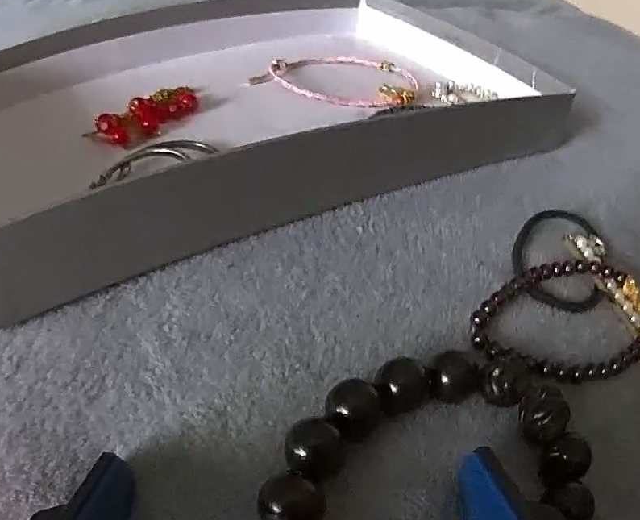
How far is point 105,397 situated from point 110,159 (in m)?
0.12

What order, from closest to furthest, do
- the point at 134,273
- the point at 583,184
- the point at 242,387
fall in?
the point at 242,387 → the point at 134,273 → the point at 583,184

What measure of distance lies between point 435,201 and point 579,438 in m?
0.11

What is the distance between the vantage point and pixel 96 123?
20.6 centimetres

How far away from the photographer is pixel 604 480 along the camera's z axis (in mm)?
109

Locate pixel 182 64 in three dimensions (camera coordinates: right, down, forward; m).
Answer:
(-0.084, -0.126, 0.288)

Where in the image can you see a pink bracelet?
(338, 81)

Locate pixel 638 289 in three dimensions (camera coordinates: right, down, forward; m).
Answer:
(0.119, 0.007, 0.158)

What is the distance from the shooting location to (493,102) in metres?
0.19

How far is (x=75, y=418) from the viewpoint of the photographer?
111 mm

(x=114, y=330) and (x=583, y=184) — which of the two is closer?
(x=114, y=330)

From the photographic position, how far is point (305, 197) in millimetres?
170

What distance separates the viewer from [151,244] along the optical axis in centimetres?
14.4

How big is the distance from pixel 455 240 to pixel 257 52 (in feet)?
0.66

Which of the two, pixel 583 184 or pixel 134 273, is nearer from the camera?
pixel 134 273

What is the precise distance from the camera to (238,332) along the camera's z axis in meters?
0.14

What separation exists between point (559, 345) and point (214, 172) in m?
0.12

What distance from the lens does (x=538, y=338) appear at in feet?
0.48
